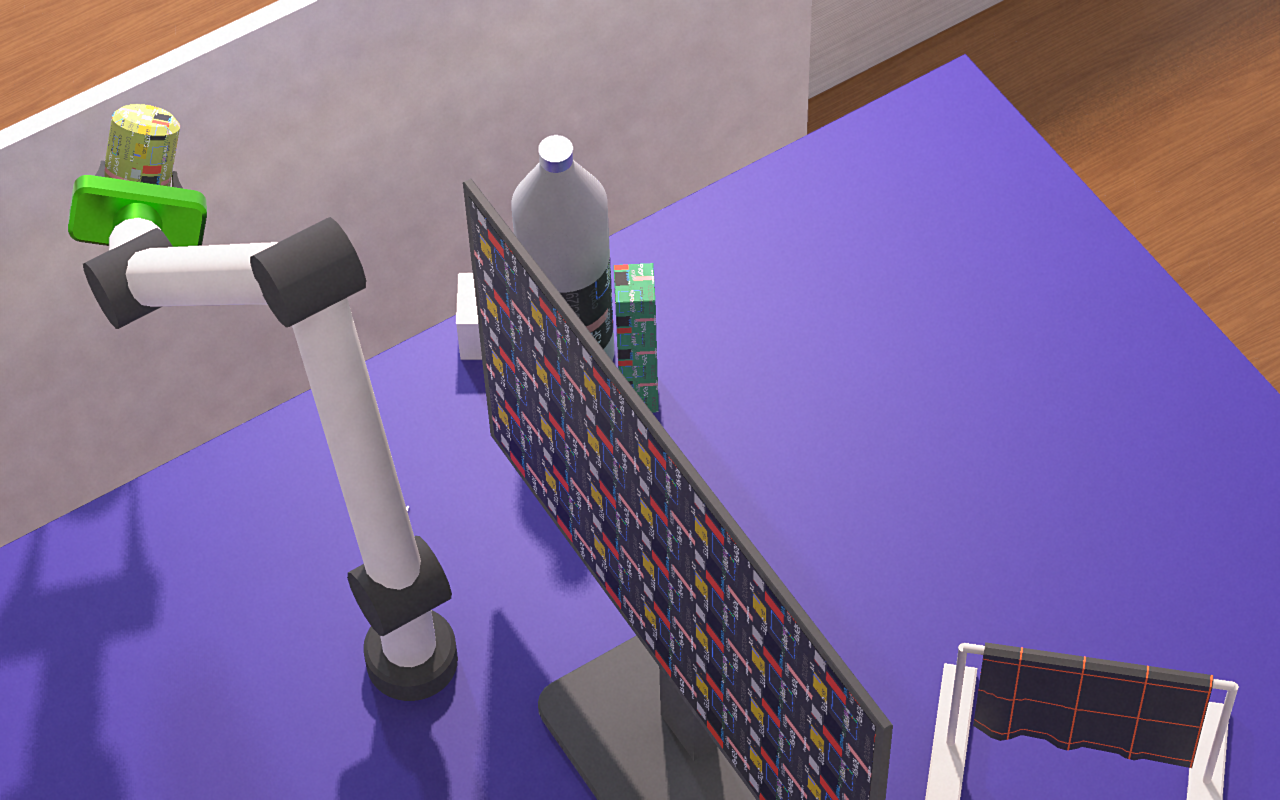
distance from camera to the spot at x=634, y=345?

around 281 cm

How far back from the lens is the box at pixel x=637, y=329?

around 279 cm

how far is it the box at pixel x=637, y=329 to the spot at x=189, y=655

around 51 cm

By what amount is the spot at x=622, y=218 deeper than the spot at x=1274, y=712?

around 86 cm

How far from the camera would you say the spot at x=284, y=217 is?

around 321 cm

